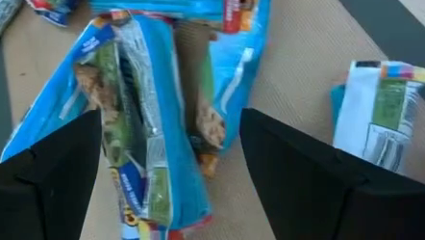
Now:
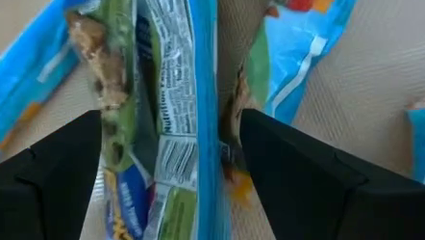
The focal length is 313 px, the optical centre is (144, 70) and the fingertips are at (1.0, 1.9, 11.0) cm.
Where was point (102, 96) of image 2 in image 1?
[101, 116]
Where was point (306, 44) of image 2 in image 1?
[238, 55]
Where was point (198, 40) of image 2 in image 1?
[155, 63]
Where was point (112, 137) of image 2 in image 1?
[112, 143]
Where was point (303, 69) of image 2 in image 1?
[238, 73]
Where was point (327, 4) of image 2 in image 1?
[249, 24]
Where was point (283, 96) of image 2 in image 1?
[229, 94]
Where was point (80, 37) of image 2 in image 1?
[83, 80]
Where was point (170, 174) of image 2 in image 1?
[154, 161]
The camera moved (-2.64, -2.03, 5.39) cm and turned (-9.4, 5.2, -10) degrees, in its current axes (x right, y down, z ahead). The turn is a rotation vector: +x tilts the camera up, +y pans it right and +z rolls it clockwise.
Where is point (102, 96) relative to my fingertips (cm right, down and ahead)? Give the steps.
Match in image 1: (101, 116)
Lens distortion: small
With the camera's turn undone = (101, 116) rotated by (9.4, -5.2, 10) degrees = (69, 54)
Shift in y = 54 - 96 = -42 px
Pixels from centre = 54 - 70 = -16 px
Depth = (focal length * move down - pixels from centre * move ahead) / shift = (313 * (-2.03) - (-16) * 5.39) / (-42) = (-635.39 - (-86.24)) / (-42) = -549.15 / (-42) = 13.1 cm
Right of the camera = (x - centre x) * depth / focal length = (102 - 144) * 13.1 / 313 = -1.8 cm
Down from the camera = (y - centre y) * depth / focal length = (96 - 70) * 13.1 / 313 = 1.1 cm
Offset = (right, down, depth) - fingertips = (-1.8, 1.1, 13.1) - (1.0, 1.9, 11.0) = (-2.8, -0.8, 2.1) cm
Between the fingers? no
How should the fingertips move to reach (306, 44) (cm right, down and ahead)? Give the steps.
Match in image 1: (238, 55)
Lens distortion: small
With the camera's turn undone = (238, 55) rotated by (9.4, -5.2, 10) degrees = (215, 18)
Shift in x = 215 - 306 = -91 px
Pixels from centre = 215 - 144 = 71 px
Depth = (focal length * move right - pixels from centre * move ahead) / shift = (313 * (-2.64) - 71 * 5.39) / (-91) = (-826.32 - 382.69) / (-91) = -1209.01 / (-91) = 13.3 cm
Right of the camera = (x - centre x) * depth / focal length = (306 - 144) * 13.3 / 313 = 6.9 cm
Down from the camera = (y - centre y) * depth / focal length = (44 - 70) * 13.3 / 313 = -1.1 cm
Offset = (right, down, depth) - fingertips = (6.9, -1.1, 13.3) - (1.0, 1.9, 11.0) = (5.9, -3.0, 2.3) cm
Between the fingers? no
